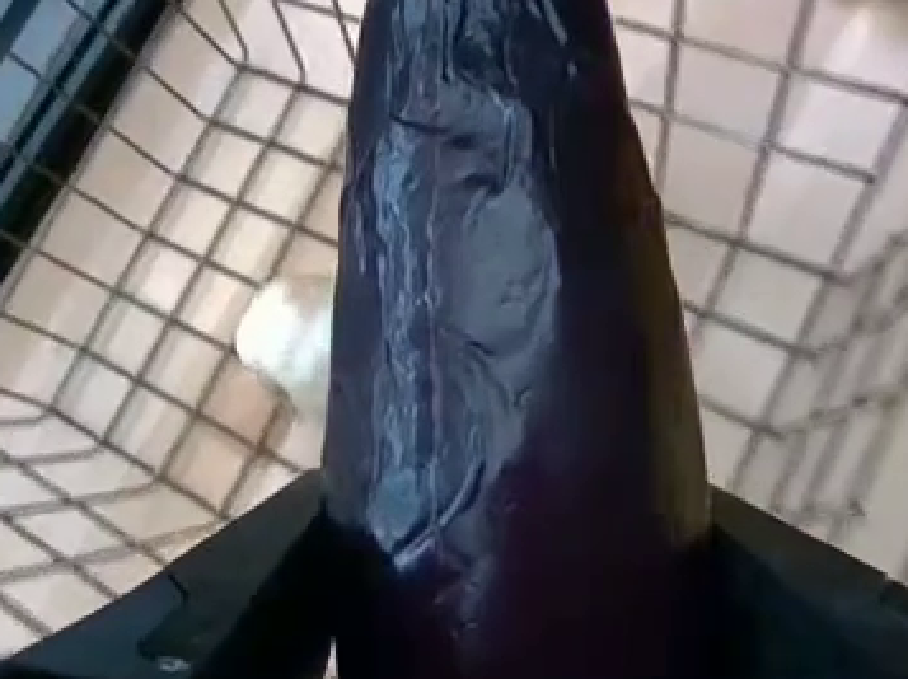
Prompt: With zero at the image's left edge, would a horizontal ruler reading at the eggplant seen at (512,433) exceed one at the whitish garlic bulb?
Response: yes

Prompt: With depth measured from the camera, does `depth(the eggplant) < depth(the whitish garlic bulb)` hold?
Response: yes

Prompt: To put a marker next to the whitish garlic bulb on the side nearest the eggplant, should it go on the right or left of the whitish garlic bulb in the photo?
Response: right

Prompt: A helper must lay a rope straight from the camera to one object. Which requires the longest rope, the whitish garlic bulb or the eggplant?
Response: the whitish garlic bulb

